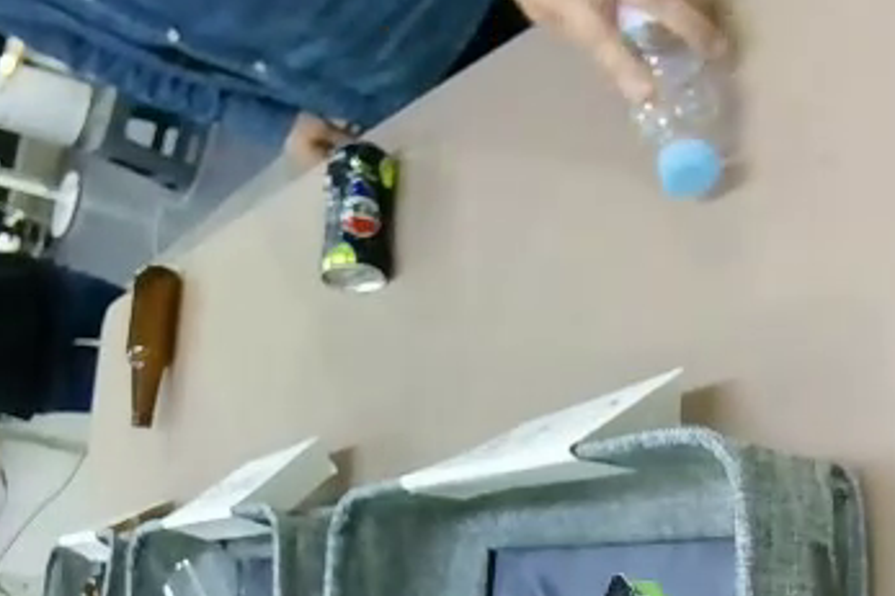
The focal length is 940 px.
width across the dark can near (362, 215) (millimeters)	56
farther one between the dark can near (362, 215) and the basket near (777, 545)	dark can
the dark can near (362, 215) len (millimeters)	118
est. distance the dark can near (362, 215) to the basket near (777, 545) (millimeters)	469
